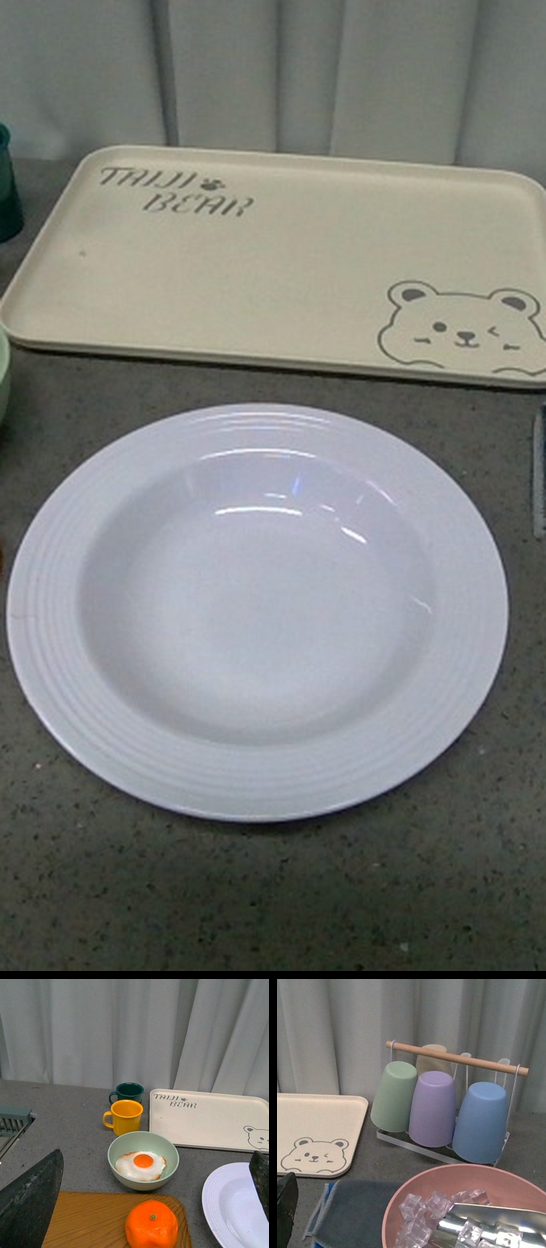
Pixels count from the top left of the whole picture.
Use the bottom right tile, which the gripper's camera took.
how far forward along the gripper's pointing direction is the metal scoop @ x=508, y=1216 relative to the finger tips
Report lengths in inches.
approximately 5.8 inches
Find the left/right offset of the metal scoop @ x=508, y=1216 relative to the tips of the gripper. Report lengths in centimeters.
11.4 centimeters right
